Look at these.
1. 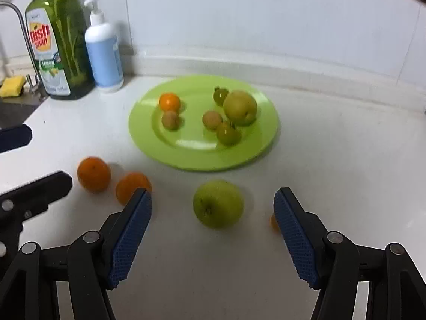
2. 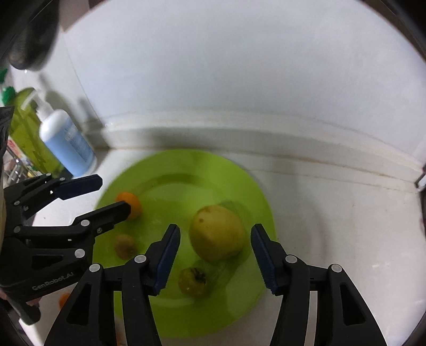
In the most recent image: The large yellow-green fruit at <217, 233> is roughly 0.047 m across.
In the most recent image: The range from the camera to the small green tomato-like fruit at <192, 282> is 0.118 m.
